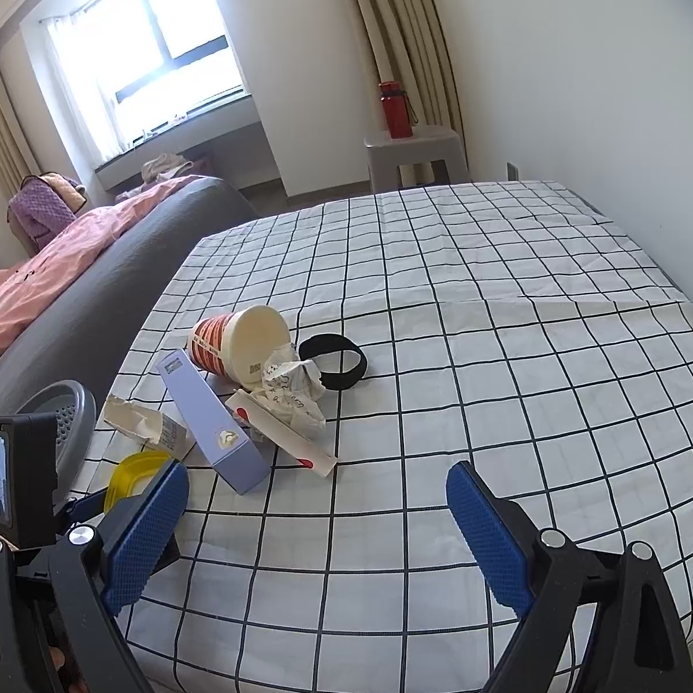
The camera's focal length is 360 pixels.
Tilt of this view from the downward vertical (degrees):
49°
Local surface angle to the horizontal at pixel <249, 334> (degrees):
74°
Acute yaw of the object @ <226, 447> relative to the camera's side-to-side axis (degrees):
49°
